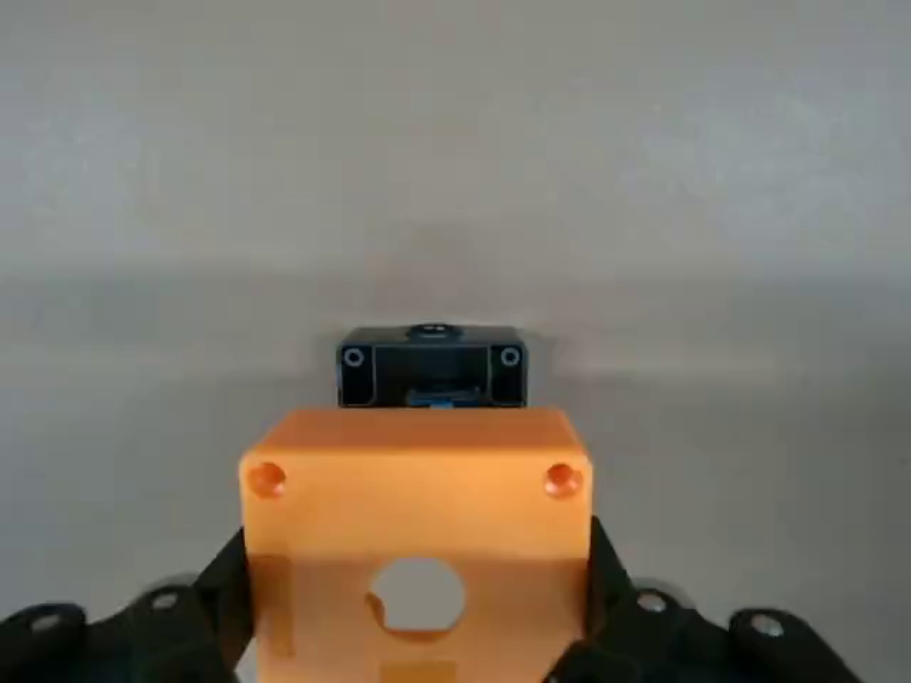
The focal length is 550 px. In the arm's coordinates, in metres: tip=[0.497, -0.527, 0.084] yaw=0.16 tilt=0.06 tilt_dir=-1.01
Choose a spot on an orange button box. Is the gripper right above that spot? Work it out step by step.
Orange button box: pixel (416, 512)
Going straight down, the gripper lands at: (437, 429)
Offset right in the image ≈ 0.000 m
Offset up in the image ≈ 0.022 m (measured parallel to the ground, though from here the point appears below the landing spot)
Image right, in the arm's axes = (cos(yaw), sin(yaw)) = (cos(0.16), sin(0.16)) = (0.987, 0.159)
Image up, in the arm's axes = (-sin(yaw), cos(yaw)) = (-0.159, 0.987)
Move = offset right * image right + offset up * image up = 0.000 * (0.987, 0.159) + 0.022 * (-0.159, 0.987) = (-0.003, 0.022) m
New position = tip + move = (0.497, -0.527) + (-0.003, 0.022) = (0.494, -0.505) m
Length of the move = sqrt((-0.003)^2 + 0.022^2) = 0.022 m
Lined up (within 0.02 m)? 0.022 >= 0.02, so no
